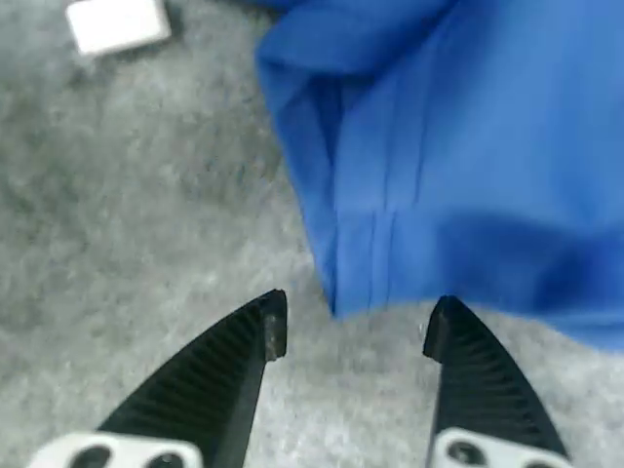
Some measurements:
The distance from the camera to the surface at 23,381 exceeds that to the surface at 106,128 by 2cm.
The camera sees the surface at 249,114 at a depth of 12cm.
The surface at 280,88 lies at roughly 12cm from the camera.
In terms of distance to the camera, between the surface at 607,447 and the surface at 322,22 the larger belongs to the surface at 607,447.
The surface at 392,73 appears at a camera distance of 11cm.
